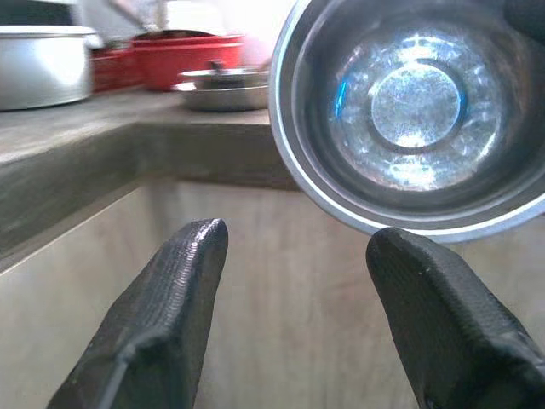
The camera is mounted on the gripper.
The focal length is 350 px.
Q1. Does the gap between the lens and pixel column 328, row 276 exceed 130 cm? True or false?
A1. False.

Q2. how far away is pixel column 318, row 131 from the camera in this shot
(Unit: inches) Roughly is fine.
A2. 9 in.

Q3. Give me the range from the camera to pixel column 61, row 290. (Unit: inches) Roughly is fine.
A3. 15 in.

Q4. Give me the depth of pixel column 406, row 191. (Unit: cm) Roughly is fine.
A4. 20 cm.

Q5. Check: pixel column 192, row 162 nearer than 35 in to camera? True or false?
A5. True.

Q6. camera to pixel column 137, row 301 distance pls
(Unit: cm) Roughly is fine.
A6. 6 cm.

